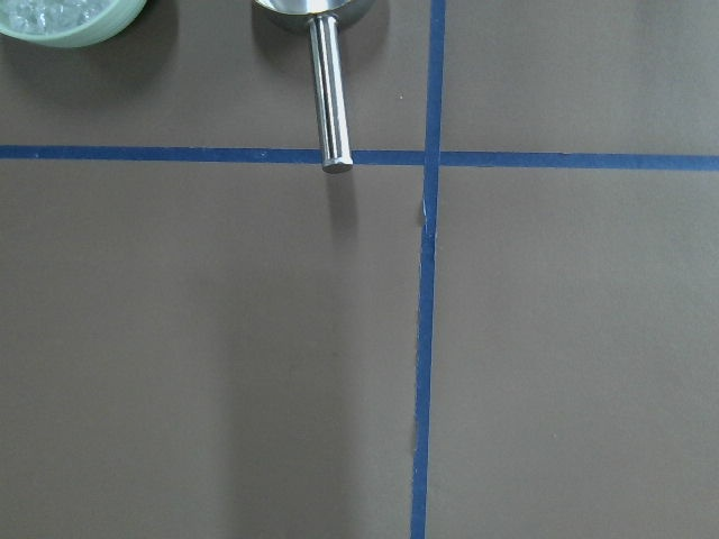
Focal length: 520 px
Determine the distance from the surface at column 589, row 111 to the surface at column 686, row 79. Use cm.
roughly 6.7 centimeters
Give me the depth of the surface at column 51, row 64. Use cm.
roughly 37.9 centimeters
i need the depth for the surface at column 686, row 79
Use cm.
roughly 34.5 centimeters
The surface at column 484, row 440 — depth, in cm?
roughly 35.6 centimeters
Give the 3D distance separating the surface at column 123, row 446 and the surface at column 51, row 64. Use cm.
roughly 28.4 centimeters
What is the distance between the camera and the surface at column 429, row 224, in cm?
roughly 35.8 centimeters
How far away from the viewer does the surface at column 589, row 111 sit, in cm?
roughly 35.0 centimeters
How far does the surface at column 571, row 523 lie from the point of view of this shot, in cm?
roughly 35.1 centimeters
